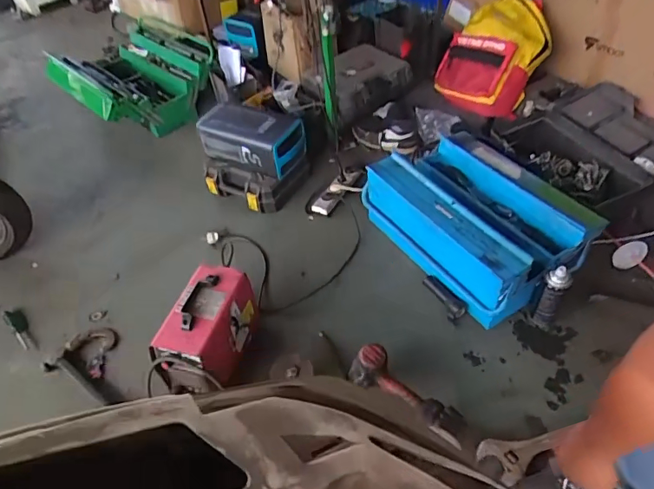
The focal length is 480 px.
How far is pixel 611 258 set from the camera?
1331 mm

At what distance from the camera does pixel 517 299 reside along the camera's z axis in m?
1.23

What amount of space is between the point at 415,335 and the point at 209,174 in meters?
0.86

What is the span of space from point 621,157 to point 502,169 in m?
0.36

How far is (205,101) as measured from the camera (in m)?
2.08

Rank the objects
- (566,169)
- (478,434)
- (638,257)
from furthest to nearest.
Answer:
(566,169) > (638,257) > (478,434)

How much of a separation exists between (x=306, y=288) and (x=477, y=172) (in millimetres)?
609

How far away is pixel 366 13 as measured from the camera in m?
2.02

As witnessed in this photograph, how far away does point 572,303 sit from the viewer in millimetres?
1350

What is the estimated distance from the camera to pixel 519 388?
113.1cm

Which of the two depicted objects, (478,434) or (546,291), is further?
(546,291)

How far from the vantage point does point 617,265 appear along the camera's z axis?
1.33m

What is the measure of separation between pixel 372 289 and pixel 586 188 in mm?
686

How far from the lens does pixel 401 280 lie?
4.552 ft

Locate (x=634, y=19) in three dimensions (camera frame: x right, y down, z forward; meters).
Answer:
(0.938, -0.687, 1.484)

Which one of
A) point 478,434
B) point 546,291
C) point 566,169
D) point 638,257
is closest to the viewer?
point 478,434

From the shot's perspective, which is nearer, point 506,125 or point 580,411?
point 580,411

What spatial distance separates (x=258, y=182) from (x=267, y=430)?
51.73 inches

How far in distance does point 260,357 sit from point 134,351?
36.8cm

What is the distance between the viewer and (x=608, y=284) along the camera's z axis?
133.1 cm

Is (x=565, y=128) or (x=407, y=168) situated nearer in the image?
(x=407, y=168)

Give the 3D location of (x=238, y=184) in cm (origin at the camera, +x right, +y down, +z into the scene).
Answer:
(-29.5, -20.2, 161.8)

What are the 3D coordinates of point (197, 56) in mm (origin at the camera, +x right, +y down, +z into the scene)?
(-556, -805, 2080)
